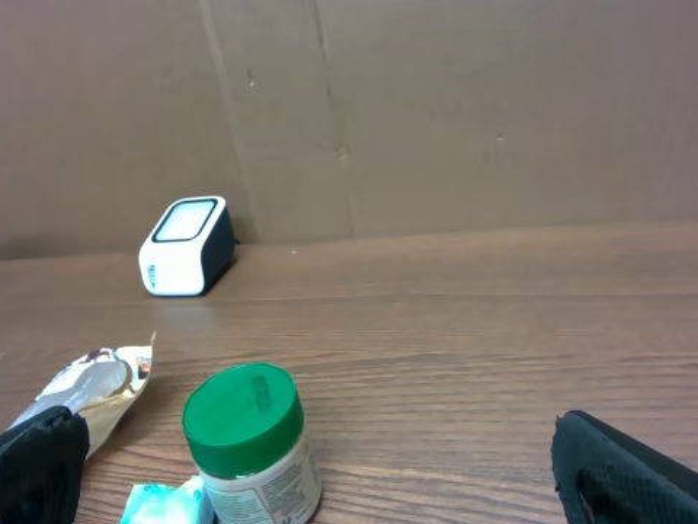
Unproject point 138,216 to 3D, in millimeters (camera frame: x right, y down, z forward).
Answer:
(-332, -72, 730)

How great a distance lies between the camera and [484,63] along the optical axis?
532 millimetres

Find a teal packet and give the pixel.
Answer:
[166, 505]

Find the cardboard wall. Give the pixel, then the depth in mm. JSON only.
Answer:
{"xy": [451, 101], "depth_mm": 557}

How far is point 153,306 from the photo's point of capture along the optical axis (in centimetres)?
57.0

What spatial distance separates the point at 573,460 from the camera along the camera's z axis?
9.0cm

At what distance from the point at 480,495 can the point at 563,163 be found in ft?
1.37

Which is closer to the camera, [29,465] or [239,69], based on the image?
[29,465]

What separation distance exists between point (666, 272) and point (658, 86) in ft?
0.66

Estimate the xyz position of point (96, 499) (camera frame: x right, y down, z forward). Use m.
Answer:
(-0.176, 0.166, 0.319)

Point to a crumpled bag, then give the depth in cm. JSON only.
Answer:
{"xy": [93, 392], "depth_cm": 34.5}

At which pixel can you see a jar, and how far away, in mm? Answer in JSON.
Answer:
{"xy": [245, 435], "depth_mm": 239}

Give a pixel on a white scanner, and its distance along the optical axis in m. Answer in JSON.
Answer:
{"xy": [183, 243], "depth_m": 0.563}

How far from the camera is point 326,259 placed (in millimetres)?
613

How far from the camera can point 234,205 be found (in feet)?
2.25

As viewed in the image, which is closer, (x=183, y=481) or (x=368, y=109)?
(x=183, y=481)

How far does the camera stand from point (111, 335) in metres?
0.52

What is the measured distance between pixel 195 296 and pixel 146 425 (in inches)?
8.58

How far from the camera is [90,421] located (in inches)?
13.29

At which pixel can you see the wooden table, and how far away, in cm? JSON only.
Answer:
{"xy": [524, 335], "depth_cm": 41.2}

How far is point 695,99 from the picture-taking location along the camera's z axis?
50.8 centimetres

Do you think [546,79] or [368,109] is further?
[368,109]

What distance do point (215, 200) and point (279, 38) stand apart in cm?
21.7
